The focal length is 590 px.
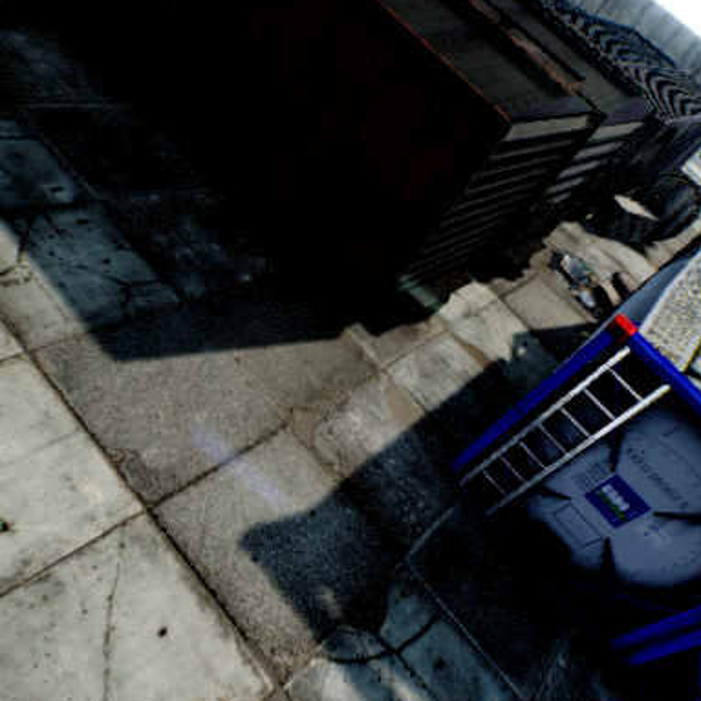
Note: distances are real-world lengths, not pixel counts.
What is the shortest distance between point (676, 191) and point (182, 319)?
605 inches

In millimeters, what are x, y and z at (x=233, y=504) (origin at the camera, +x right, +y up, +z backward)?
(-1200, -1583, -5925)

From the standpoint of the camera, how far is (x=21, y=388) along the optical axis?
566 cm

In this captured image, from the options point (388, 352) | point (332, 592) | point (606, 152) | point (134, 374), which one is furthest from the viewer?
point (606, 152)

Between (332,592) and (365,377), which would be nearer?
(332,592)

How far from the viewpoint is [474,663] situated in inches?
238

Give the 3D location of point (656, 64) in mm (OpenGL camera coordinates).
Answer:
(10504, 9767, -20580)

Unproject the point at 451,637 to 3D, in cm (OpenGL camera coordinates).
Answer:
(107, -307, -611)

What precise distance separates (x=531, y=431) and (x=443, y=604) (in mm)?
2210

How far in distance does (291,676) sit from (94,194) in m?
6.36

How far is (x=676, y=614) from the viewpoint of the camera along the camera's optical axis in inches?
247

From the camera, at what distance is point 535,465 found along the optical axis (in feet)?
22.5

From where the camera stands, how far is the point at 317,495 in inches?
255

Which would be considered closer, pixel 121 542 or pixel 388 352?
pixel 121 542

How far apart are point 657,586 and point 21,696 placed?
6.28m

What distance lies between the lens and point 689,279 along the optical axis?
771 centimetres

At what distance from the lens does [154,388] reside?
637 cm

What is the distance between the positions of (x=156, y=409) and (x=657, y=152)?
16832 mm

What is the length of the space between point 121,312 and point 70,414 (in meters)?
1.54

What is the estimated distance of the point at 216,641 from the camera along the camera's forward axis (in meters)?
5.01

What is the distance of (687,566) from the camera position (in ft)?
20.1

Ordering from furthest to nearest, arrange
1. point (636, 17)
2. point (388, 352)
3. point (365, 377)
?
point (636, 17), point (388, 352), point (365, 377)

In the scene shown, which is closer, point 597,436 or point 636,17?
point 597,436
